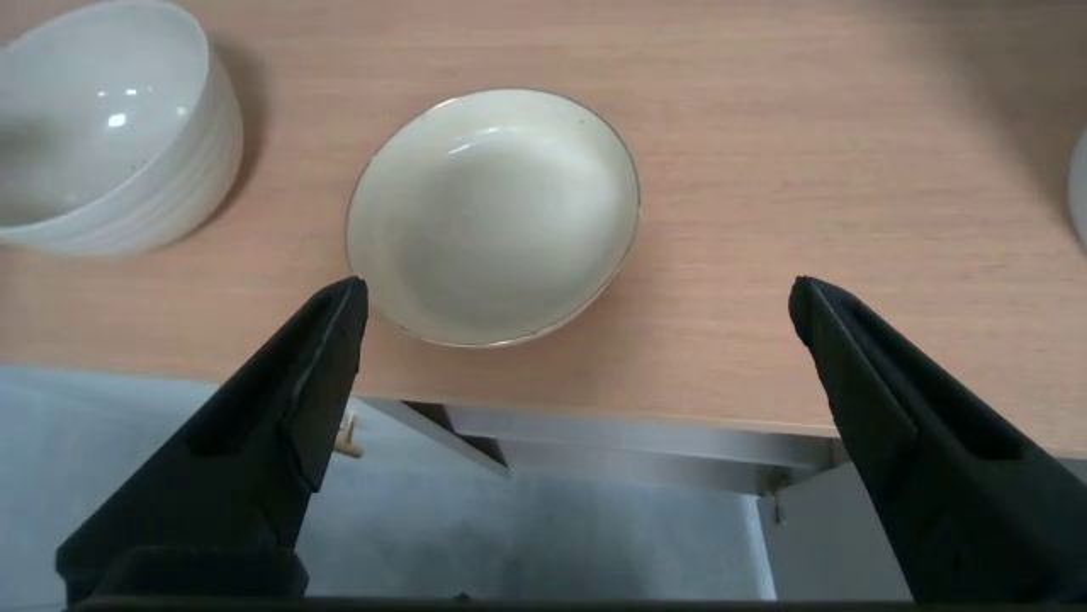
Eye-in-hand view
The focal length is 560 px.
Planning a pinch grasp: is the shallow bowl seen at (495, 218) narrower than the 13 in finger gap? Yes
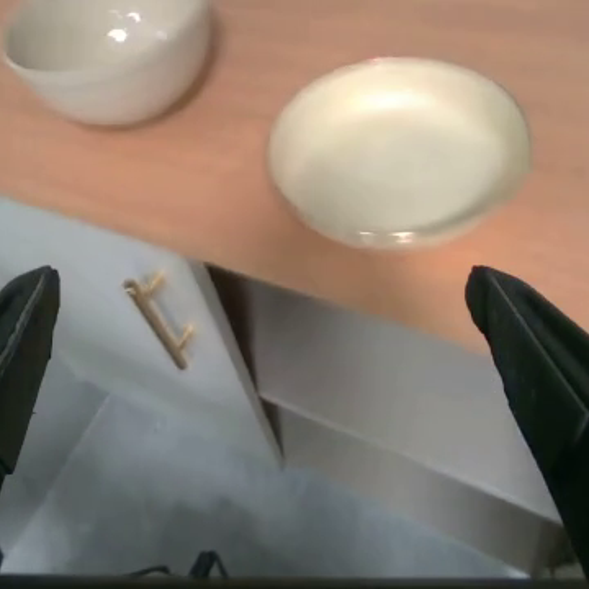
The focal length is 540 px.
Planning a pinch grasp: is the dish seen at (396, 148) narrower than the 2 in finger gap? No
